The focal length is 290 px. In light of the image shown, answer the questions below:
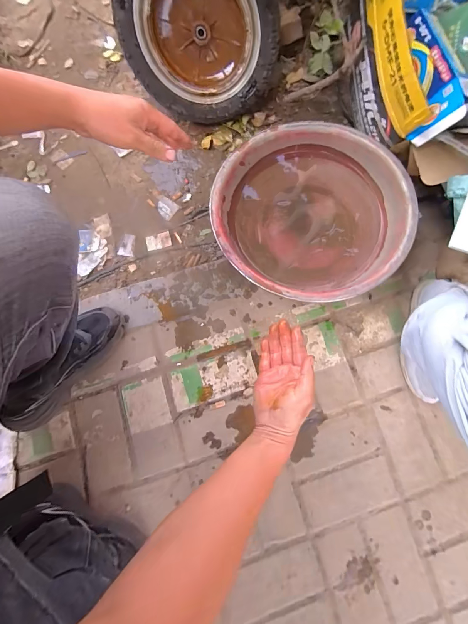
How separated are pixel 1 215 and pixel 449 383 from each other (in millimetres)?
449

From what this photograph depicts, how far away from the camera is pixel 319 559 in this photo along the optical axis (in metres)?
0.589

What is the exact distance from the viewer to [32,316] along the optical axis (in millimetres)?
325

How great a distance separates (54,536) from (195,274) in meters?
0.495

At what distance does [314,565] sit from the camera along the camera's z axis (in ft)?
1.929

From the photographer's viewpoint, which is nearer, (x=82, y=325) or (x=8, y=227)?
(x=8, y=227)

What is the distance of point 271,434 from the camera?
38.6cm

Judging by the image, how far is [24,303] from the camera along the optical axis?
1.008ft

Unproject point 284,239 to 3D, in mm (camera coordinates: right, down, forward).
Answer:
(127, -177, 647)

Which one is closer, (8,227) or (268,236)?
(8,227)

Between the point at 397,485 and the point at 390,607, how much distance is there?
20.3 centimetres

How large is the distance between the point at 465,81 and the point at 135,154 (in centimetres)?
74.3

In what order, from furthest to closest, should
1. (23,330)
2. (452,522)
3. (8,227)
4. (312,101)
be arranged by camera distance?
1. (312,101)
2. (452,522)
3. (23,330)
4. (8,227)

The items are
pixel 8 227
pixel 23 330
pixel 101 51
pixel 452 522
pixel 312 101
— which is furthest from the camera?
pixel 101 51

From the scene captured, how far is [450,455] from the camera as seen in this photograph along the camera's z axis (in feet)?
1.863

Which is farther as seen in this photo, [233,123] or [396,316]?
[233,123]

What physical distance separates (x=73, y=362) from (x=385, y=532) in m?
0.694

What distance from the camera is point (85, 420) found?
0.673 m

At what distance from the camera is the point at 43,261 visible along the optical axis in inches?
11.65

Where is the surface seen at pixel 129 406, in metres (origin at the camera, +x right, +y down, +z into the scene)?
(-0.206, 0.188, 0.657)

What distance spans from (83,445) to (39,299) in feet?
1.509

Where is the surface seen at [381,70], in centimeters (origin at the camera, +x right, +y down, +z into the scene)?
(27.1, -44.6, 44.4)

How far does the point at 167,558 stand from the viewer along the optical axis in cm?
29.9
